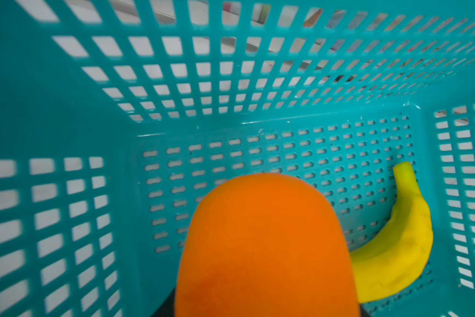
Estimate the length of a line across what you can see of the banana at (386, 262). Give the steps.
Actual size ≈ 9.9 cm
Opposite edges: (366, 302), (421, 193)
Size in pixels = √((421 − 366)² + (302 − 193)²) = 122 px
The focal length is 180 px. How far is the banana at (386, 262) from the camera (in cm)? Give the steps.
Distance = focal length × actual size ÷ size in pixels = 180 × 9.9 ÷ 122 = 14.6 cm
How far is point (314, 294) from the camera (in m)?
0.06
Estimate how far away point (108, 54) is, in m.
0.07
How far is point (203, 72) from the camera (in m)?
0.09
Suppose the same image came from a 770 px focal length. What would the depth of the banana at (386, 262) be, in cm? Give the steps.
Distance = focal length × actual size ÷ size in pixels = 770 × 9.9 ÷ 122 = 62.5 cm
